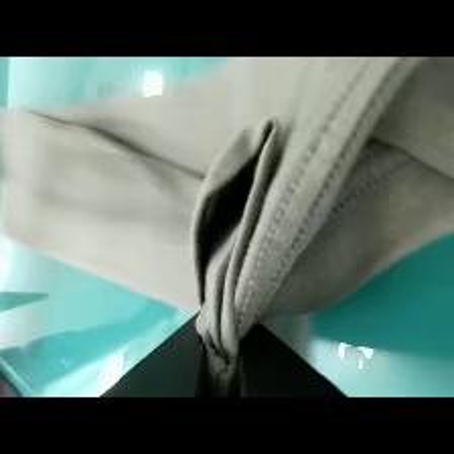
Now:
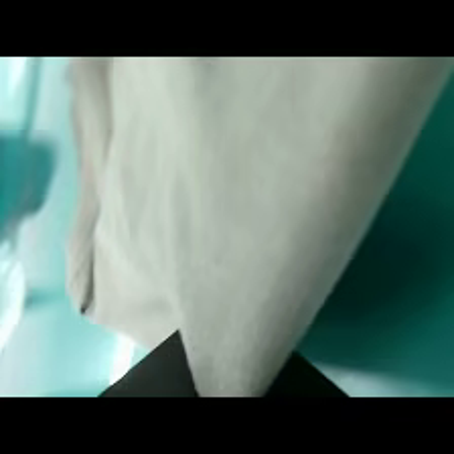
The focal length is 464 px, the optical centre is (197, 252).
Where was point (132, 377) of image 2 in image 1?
on the gripper
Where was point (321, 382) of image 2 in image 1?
on the gripper
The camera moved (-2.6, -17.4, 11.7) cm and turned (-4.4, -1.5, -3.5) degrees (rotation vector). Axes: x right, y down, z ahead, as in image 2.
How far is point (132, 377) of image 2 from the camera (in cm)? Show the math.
Same point in image 1: it moves with the camera, so can't triangulate
Depth by eye ~ 11.1 cm
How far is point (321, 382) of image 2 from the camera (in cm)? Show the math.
Same point in image 1: it moves with the camera, so can't triangulate
Depth by eye ~ 11.4 cm
